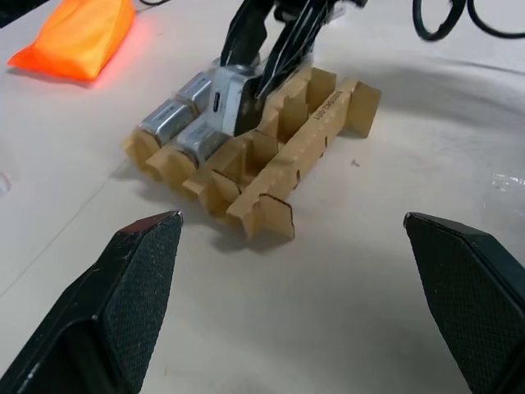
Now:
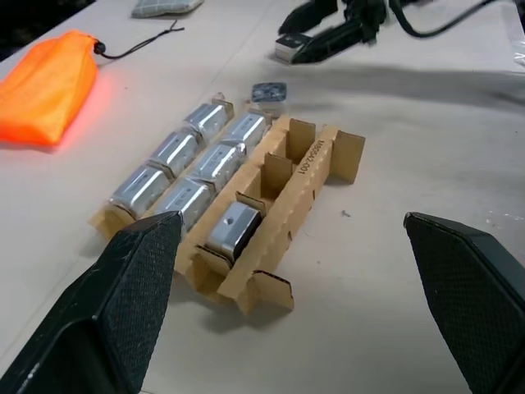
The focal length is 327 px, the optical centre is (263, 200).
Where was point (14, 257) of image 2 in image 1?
[52, 173]
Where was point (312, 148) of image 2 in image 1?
[330, 97]
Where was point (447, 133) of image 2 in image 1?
[469, 98]
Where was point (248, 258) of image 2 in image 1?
[257, 186]
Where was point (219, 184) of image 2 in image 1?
hidden
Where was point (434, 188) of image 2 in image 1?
[445, 148]
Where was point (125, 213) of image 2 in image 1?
[151, 139]
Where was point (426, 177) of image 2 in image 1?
[439, 137]
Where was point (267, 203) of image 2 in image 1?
[281, 143]
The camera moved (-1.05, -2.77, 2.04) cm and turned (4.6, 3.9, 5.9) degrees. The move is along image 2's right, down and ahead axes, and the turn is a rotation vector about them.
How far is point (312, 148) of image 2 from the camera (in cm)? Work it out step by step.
Same point in image 1: (330, 97)
Lens distortion: small
Corrected for the turn = (330, 97) rotated by (-4.6, -3.9, -5.9) degrees = (297, 121)
Shift in y = 121 - 148 = -27 px
Pixels from centre = 121 - 200 = -79 px
Depth = (focal length × move down - pixels from centre × move ahead) / shift = (327 × (-2.77) - (-79) × 2.04) / (-27) = (-905.79 - (-161.16)) / (-27) = -744.63 / (-27) = 27.6 cm
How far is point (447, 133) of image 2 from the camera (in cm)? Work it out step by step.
Same point in image 1: (469, 98)
Lens distortion: small
Corrected for the turn = (469, 98) rotated by (-4.6, -3.9, -5.9) degrees = (426, 111)
Shift in y = 111 - 133 = -22 px
Pixels from centre = 111 - 200 = -89 px
Depth = (focal length × move down - pixels from centre × move ahead) / shift = (327 × (-2.77) - (-89) × 2.04) / (-22) = (-905.79 - (-181.56)) / (-22) = -724.23 / (-22) = 32.9 cm
